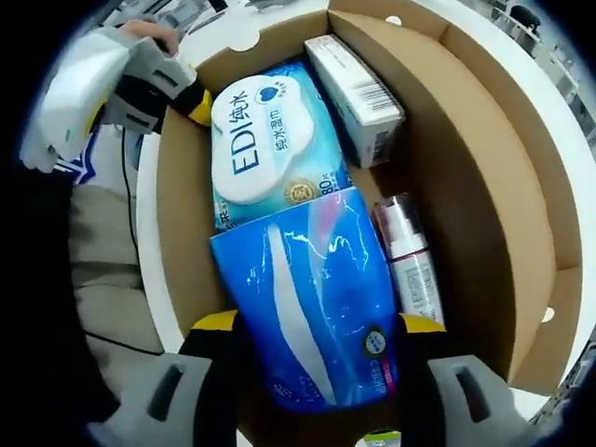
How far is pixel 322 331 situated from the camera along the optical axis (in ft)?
0.296

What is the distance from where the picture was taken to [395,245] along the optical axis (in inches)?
4.64

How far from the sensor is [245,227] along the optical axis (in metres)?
0.108

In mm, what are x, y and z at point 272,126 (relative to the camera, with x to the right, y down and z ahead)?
(-26, -63, 108)

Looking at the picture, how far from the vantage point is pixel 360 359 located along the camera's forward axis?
0.085 m

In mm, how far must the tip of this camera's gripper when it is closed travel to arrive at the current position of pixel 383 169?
115

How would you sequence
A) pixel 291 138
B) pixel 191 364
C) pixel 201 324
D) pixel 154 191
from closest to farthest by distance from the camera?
pixel 191 364, pixel 201 324, pixel 291 138, pixel 154 191

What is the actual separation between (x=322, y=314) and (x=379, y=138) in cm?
10.6

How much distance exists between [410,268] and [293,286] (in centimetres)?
7.3

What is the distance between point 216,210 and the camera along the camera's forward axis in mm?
121

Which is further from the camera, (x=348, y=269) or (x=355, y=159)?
(x=355, y=159)

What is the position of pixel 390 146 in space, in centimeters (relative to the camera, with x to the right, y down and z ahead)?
(5.3, -5.6, 12.0)

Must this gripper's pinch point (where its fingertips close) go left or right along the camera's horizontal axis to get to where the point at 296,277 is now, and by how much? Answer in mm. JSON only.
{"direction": "left", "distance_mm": 20}

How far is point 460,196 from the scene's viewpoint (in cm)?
7.4

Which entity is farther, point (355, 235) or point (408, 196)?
point (408, 196)

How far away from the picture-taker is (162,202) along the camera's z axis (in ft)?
0.295

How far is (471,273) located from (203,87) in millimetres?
238

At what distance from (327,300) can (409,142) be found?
10.3cm

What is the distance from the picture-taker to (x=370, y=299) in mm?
93

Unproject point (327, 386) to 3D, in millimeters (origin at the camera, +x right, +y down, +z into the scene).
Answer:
(8, 90, 84)

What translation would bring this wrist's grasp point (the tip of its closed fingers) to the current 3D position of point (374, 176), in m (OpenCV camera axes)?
(0.038, -0.097, 0.023)

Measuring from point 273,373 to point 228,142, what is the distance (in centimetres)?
14.7

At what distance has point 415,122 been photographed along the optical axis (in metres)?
0.086

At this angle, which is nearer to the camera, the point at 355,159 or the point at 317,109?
the point at 317,109

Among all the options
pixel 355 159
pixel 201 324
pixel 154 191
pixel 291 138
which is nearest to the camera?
pixel 201 324

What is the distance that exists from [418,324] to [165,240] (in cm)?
14.2

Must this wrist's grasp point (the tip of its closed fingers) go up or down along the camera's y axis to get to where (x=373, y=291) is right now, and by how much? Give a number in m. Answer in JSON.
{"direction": "up", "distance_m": 0.022}
